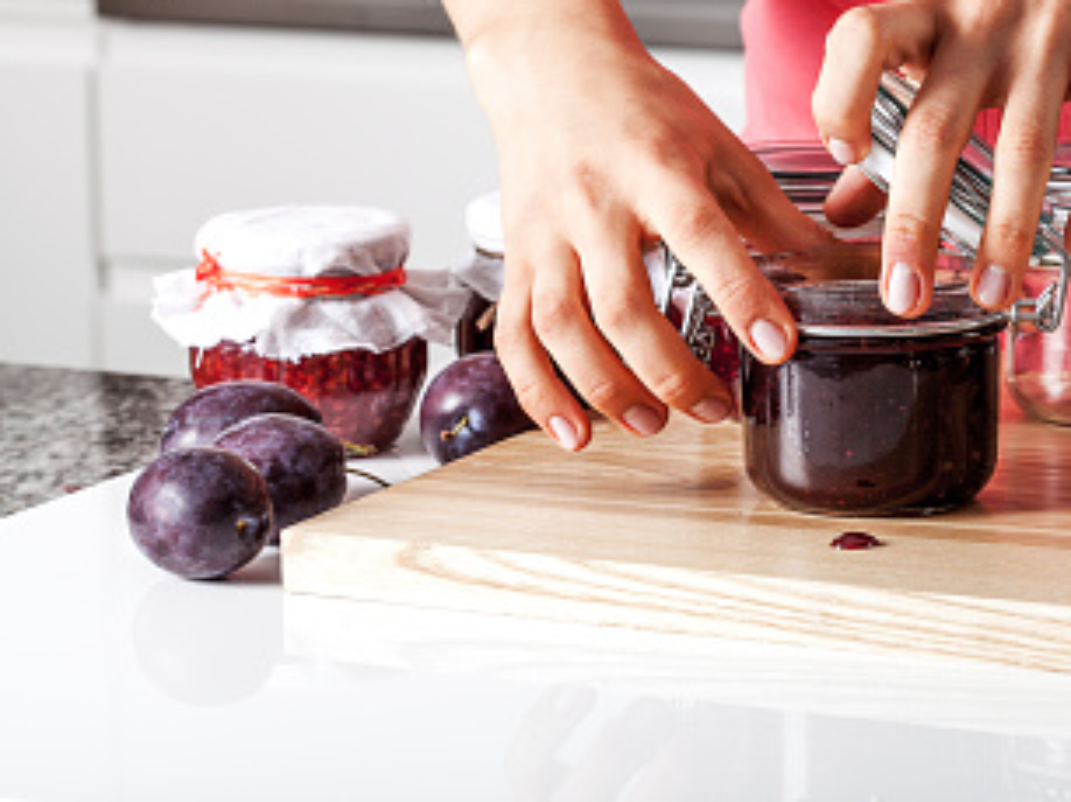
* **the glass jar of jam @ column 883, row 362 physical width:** 0.3 feet.
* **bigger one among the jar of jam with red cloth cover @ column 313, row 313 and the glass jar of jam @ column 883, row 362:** The glass jar of jam.
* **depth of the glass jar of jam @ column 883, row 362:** 3.9 feet.
